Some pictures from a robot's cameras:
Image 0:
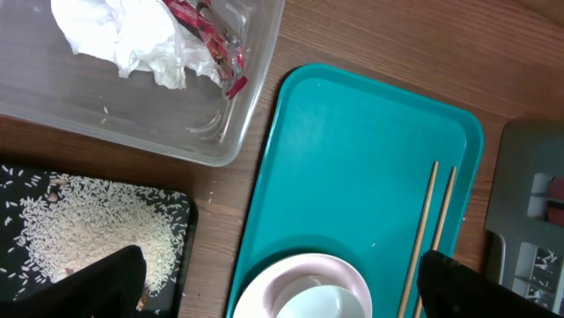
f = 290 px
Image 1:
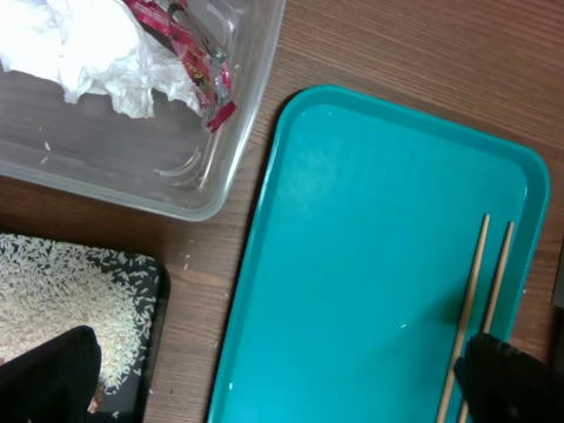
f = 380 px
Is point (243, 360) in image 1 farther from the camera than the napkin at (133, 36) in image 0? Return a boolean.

true

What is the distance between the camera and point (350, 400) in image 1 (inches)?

15.3 inches

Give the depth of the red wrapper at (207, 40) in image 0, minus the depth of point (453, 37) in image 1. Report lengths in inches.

-3.8 inches

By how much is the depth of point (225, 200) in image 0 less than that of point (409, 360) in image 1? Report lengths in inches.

2.2 inches

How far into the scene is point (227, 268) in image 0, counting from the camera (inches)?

14.0 inches

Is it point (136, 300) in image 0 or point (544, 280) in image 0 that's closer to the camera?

point (136, 300) in image 0

